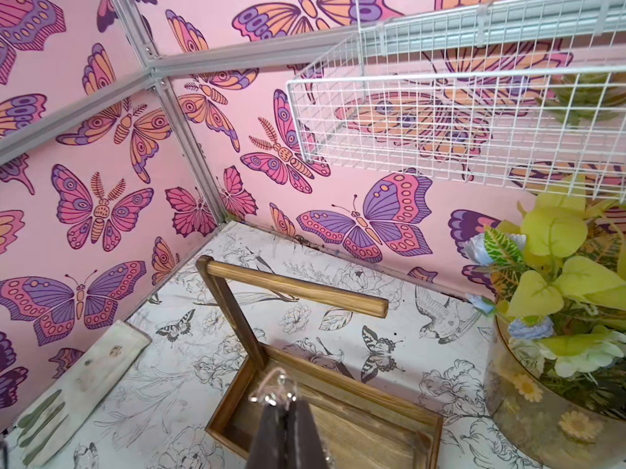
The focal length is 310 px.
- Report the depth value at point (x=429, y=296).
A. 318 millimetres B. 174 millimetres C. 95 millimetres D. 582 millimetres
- D
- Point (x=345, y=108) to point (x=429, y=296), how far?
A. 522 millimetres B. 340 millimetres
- B
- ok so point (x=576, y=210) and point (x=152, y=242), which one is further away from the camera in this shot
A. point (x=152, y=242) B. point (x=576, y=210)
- A
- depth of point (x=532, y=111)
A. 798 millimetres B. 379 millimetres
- B
